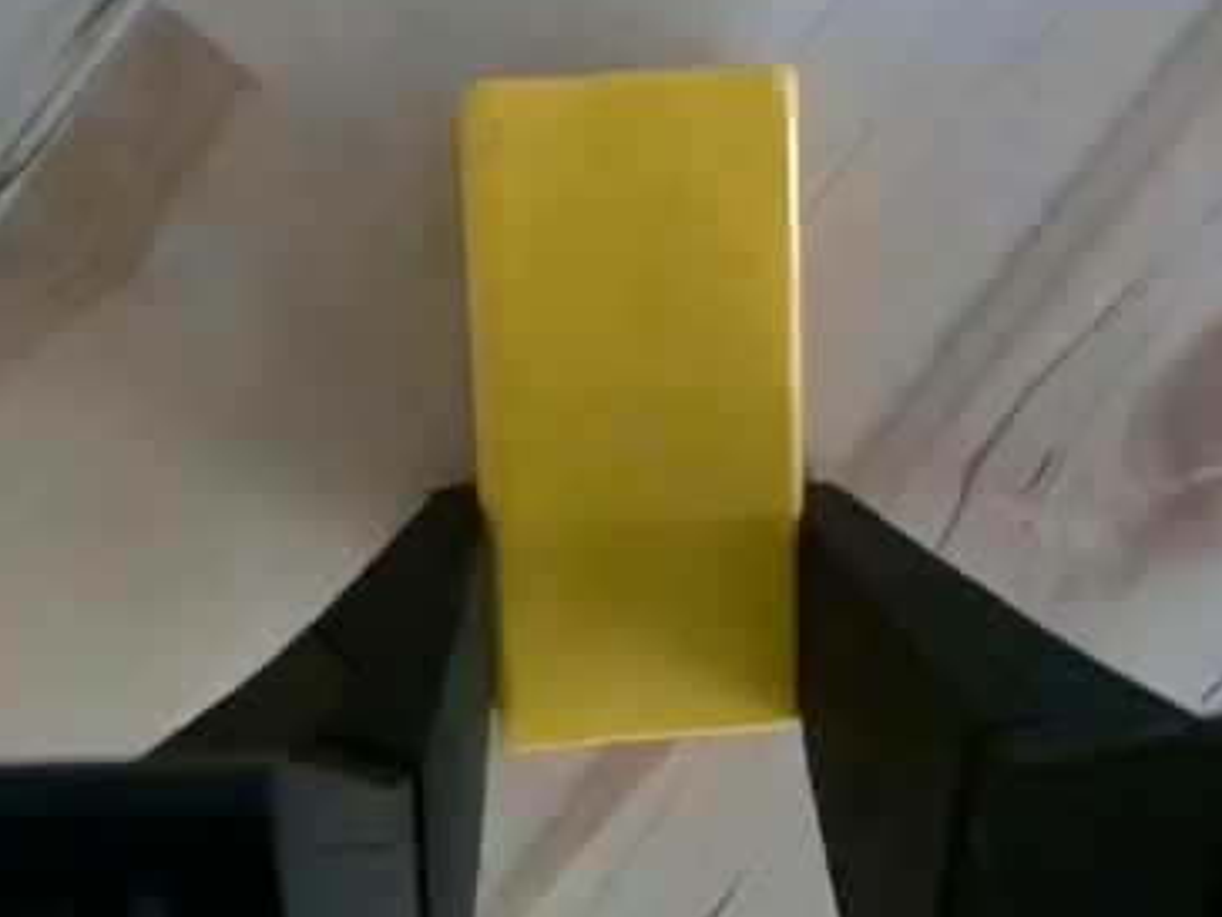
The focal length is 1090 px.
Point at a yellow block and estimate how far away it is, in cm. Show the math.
Position in the image: (626, 166)
Edge pixels: (625, 76), (660, 734)
Span in pixels = √((660 - 625)² + (734 - 76)²) = 659 px
Physical span ≈ 5.8 cm
Depth = focal length × physical span / span in pixels = 1090 × 5.8 / 659 = 9.6 cm
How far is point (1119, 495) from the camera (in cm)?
10.9
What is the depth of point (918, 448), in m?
0.107
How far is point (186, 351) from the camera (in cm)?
10.5
